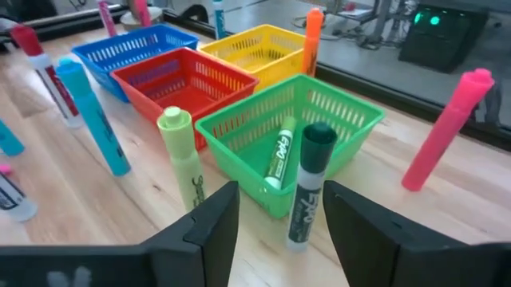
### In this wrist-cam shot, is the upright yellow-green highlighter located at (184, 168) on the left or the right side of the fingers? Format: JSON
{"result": "left"}

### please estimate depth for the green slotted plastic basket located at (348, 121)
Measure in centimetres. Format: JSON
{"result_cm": 28.1}

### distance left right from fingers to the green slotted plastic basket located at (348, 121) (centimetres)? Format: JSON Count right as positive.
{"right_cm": 8.9}

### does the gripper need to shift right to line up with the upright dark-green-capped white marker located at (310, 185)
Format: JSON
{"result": true}

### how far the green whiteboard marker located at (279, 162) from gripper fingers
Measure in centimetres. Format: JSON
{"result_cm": 14.6}

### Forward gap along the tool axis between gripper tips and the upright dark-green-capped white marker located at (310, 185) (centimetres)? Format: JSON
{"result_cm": 3.8}

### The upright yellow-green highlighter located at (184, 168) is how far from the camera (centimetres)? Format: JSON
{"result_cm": 15.8}

